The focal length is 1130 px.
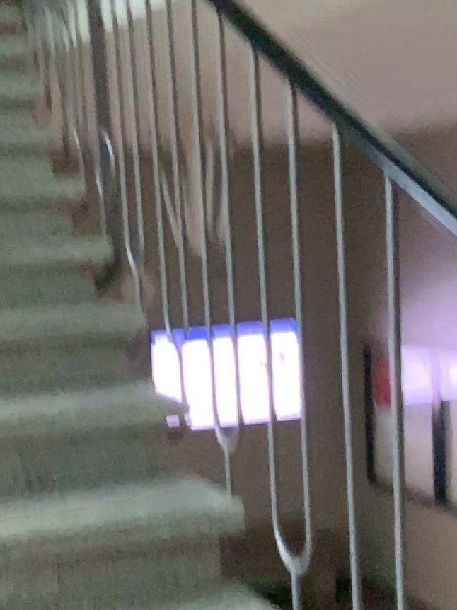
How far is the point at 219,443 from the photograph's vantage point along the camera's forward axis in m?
2.21

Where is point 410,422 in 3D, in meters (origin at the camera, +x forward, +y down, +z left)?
(1.53, 0.16, -0.24)

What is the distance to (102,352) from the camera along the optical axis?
2677mm

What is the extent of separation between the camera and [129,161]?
2685 millimetres

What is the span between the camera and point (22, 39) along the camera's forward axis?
415 centimetres

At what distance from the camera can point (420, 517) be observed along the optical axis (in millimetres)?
1547

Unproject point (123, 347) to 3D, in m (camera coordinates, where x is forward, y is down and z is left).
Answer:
(2.70, 0.10, 0.25)

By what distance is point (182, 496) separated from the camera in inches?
89.1

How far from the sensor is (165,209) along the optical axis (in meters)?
2.49

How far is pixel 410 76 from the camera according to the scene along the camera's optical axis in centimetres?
448

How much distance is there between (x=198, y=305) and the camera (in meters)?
2.37
